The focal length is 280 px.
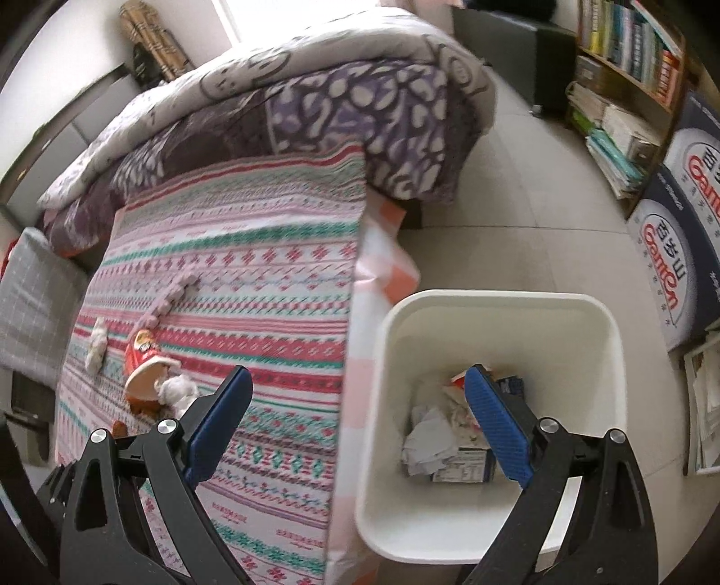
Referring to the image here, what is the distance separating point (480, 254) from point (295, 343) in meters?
0.445

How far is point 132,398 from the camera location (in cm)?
20.8

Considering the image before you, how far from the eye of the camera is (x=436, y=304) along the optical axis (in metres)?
0.227

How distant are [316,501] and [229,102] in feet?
1.890

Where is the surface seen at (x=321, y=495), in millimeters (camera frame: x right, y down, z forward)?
(-30, 151, 167)

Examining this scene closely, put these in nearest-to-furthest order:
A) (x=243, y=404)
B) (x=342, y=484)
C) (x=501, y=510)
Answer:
(x=243, y=404)
(x=342, y=484)
(x=501, y=510)

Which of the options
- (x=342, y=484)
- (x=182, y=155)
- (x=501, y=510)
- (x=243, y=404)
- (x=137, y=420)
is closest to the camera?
(x=243, y=404)

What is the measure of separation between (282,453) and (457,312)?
19.0cm

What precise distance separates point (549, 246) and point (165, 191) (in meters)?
0.818

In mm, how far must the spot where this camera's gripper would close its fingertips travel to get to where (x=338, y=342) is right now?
95

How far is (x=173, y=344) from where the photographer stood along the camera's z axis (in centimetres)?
26.1

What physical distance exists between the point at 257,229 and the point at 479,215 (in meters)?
0.494

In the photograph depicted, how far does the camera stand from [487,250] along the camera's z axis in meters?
0.533

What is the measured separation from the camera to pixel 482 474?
32.9 centimetres

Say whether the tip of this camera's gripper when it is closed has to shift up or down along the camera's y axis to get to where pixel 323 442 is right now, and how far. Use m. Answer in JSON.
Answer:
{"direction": "down", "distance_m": 0.075}

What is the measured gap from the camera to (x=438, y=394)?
40.2cm

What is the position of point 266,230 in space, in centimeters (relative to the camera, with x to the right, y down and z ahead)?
(-10.3, -7.0, 28.8)

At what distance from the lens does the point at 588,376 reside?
0.198 meters

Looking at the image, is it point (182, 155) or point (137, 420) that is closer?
point (137, 420)

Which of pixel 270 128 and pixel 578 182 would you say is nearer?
pixel 270 128

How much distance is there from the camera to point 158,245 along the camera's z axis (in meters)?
0.343

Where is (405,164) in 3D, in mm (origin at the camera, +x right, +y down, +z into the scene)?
(61, -176, 343)

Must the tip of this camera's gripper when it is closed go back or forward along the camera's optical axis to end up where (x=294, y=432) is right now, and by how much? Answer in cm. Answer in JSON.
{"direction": "forward", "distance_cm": 6.5}

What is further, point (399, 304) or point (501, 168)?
point (501, 168)

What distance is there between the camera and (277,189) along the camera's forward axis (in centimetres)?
34.3

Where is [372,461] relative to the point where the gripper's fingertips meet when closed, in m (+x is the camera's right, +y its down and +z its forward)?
(0.008, 0.086, 0.047)

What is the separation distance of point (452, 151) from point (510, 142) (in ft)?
1.715
